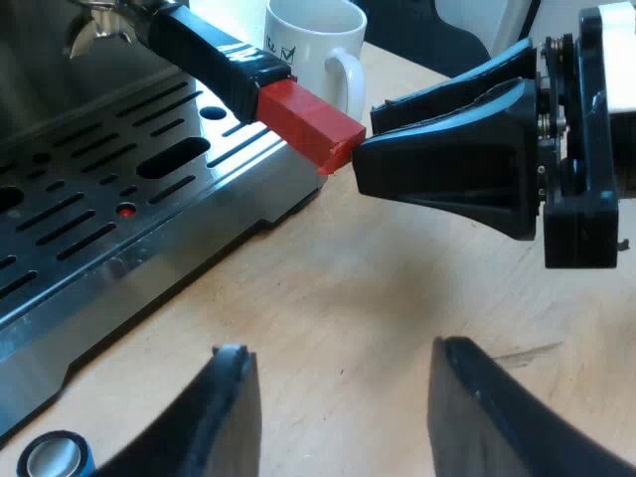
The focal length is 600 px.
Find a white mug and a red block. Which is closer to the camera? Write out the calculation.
White mug: at (308, 45), depth ≈ 45.8 cm
Red block: at (310, 122), depth ≈ 25.0 cm
Compare the depths: 25.0 < 45.8
Answer: red block
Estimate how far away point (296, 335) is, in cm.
36.2
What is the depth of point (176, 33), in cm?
29.3
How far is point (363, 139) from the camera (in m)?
0.254
